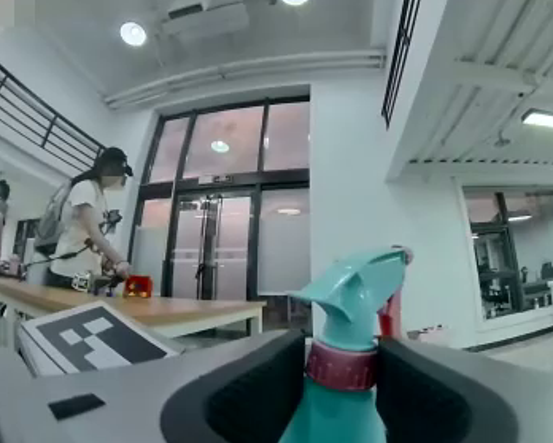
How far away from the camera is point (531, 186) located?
95.11 inches

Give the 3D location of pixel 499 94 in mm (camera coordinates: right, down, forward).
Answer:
(2109, -1306, 1516)

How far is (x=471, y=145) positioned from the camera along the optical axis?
237.4 cm

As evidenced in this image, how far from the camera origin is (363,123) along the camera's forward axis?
3283mm

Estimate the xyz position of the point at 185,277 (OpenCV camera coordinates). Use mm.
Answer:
(-1436, 849, 3773)

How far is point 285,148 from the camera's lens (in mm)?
3761

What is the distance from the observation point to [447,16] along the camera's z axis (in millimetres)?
947

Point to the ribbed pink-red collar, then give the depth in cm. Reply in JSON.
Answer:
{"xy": [339, 364], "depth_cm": 9.2}

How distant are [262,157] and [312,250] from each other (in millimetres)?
1708

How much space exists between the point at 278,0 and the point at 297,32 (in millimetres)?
602

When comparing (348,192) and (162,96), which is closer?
(348,192)

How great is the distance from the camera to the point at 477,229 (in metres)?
2.645

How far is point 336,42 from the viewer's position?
3.294 meters

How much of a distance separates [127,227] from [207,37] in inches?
133.24

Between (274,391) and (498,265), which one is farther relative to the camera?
(498,265)

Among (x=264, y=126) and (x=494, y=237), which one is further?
(x=264, y=126)

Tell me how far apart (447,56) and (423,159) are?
189.0 cm

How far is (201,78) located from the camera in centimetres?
399.6
